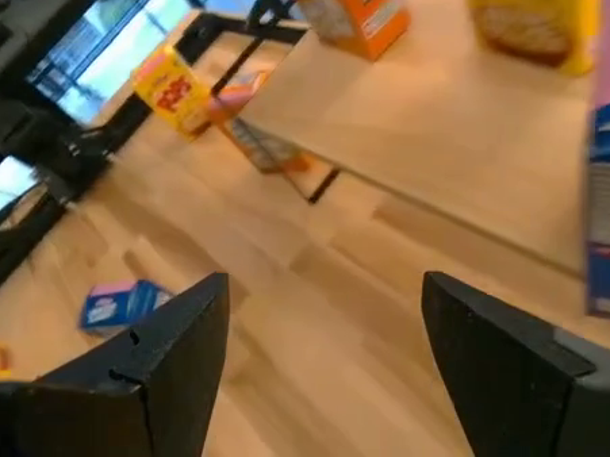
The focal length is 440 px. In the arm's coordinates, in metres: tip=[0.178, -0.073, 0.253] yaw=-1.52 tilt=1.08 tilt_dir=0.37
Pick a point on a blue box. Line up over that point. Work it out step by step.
Blue box: at (121, 303)
Where the gripper would land: (504, 444)
Offset right in the picture ≈ -0.258 m
Offset up in the picture ≈ 0.108 m
Picture right, in the arm's axes = (cos(yaw), sin(yaw)) = (cos(-1.52), sin(-1.52)) = (0.051, -0.999)
Picture up, in the arm's axes = (-sin(yaw), cos(yaw)) = (0.999, 0.051)
Move = offset right × picture right + offset up × picture up = -0.258 × (0.051, -0.999) + 0.108 × (0.999, 0.051) = (0.095, 0.263) m
Target = tip + move = (0.178, -0.073) + (0.095, 0.263) = (0.273, 0.190) m
Distance to move = √(0.095² + 0.263²) = 0.280 m
Lined up already (within 0.02 m)? 0.280 ≥ 0.02, so no
